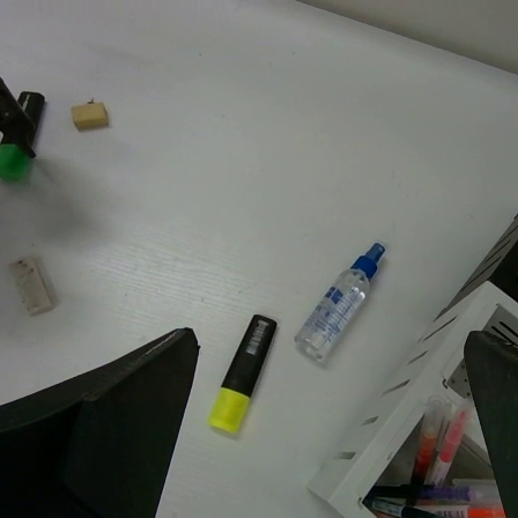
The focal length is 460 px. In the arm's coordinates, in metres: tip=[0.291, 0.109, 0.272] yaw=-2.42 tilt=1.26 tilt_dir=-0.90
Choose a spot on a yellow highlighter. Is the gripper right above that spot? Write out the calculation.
Yellow highlighter: at (232, 399)
Where the gripper would land: (288, 420)
Error right in the image ≈ -0.047 m
Error up in the image ≈ 0.015 m
Image right, in the arm's axes = (cos(yaw), sin(yaw)) = (cos(-2.42), sin(-2.42)) = (-0.751, -0.661)
Image up, in the arm's axes = (-sin(yaw), cos(yaw)) = (0.661, -0.751)
Move = error right × image right + error up × image up = -0.047 × (-0.751, -0.661) + 0.015 × (0.661, -0.751) = (0.045, 0.020) m
Target = tip + move = (0.291, 0.109) + (0.045, 0.020) = (0.336, 0.129) m
Distance to move = √(0.045² + 0.020²) = 0.049 m
Lined up (within 0.02 m)? 0.049 ≥ 0.02, so no
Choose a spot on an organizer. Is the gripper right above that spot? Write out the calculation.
Organizer: at (433, 369)
Where the gripper would land: (288, 420)
Error right in the image ≈ 0.089 m
Error up in the image ≈ 0.021 m
Image right, in the arm's axes = (cos(yaw), sin(yaw)) = (cos(-2.42), sin(-2.42)) = (-0.751, -0.661)
Image up, in the arm's axes = (-sin(yaw), cos(yaw)) = (0.661, -0.751)
Move = error right × image right + error up × image up = 0.089 × (-0.751, -0.661) + 0.021 × (0.661, -0.751) = (-0.053, -0.075) m
Target = tip + move = (0.291, 0.109) + (-0.053, -0.075) = (0.238, 0.034) m
Distance to move = √((-0.053)² + (-0.075)²) = 0.092 m
Lined up (within 0.02 m)? 0.092 ≥ 0.02, so no
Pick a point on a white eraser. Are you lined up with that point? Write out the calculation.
White eraser: at (35, 291)
Where the gripper would land: (288, 420)
Error right in the image ≈ -0.228 m
Error up in the image ≈ 0.104 m
Image right, in the arm's axes = (cos(yaw), sin(yaw)) = (cos(-2.42), sin(-2.42)) = (-0.751, -0.661)
Image up, in the arm's axes = (-sin(yaw), cos(yaw)) = (0.661, -0.751)
Move = error right × image right + error up × image up = -0.228 × (-0.751, -0.661) + 0.104 × (0.661, -0.751) = (0.240, 0.073) m
Target = tip + move = (0.291, 0.109) + (0.240, 0.073) = (0.531, 0.182) m
Distance to move = √(0.240² + 0.073²) = 0.251 m
Lined up (within 0.02 m)? 0.251 ≥ 0.02, so no
